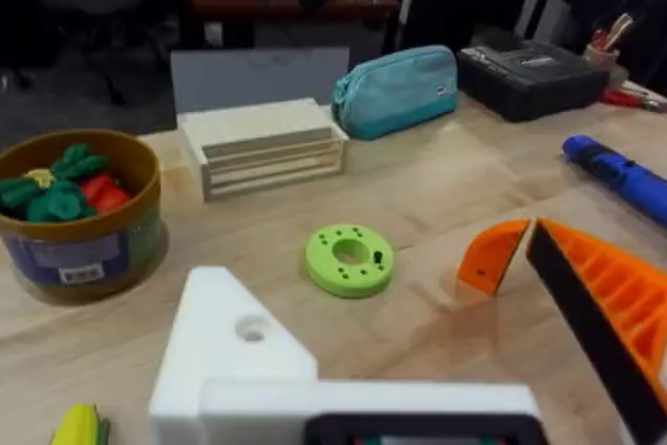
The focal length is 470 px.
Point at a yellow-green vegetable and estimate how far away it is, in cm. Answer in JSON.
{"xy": [78, 424], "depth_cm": 30.9}
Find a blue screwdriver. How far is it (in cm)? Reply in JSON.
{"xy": [637, 186], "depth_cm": 59.4}
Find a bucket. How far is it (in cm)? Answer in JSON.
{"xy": [73, 211], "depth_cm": 37.2}
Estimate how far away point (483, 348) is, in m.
0.42
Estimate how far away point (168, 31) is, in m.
3.09
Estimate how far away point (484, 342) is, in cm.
42.4
